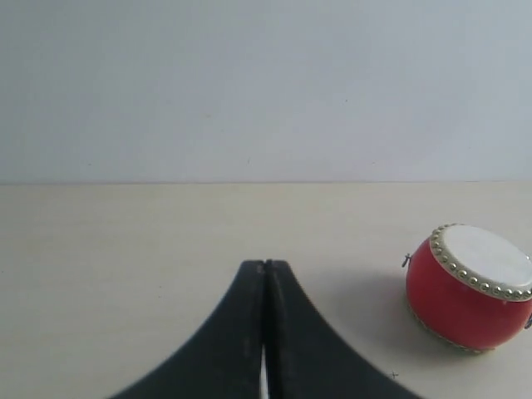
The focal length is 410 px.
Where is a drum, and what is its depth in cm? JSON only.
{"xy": [468, 276], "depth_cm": 43.9}
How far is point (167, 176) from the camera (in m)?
0.669
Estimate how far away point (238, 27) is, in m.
0.553
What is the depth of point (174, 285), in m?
0.493
